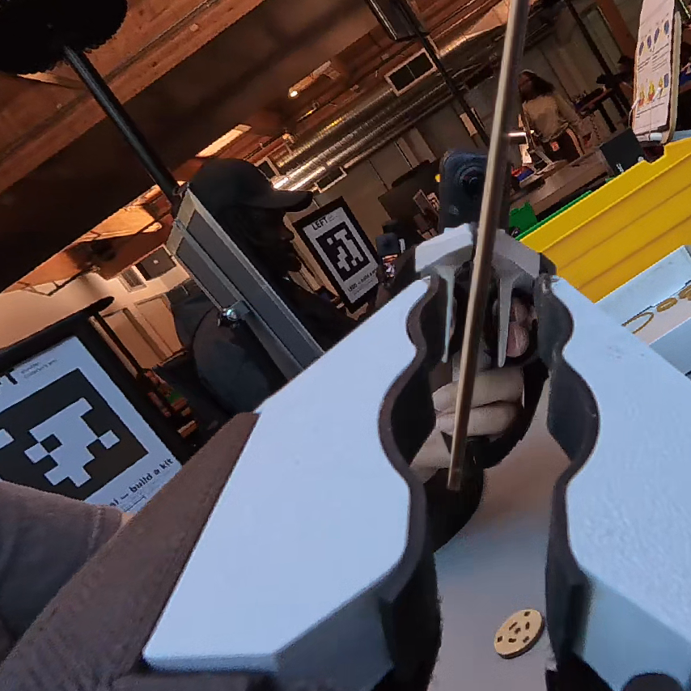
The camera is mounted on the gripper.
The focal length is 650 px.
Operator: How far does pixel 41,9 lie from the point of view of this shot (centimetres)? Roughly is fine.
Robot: 189 cm.
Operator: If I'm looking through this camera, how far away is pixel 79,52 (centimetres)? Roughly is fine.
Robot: 198 cm.
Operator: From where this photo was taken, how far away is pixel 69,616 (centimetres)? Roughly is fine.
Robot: 8 cm.
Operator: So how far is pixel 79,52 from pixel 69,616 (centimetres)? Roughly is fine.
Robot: 217 cm.
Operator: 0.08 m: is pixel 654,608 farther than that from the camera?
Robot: No.
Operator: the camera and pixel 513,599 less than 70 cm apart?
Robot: Yes.
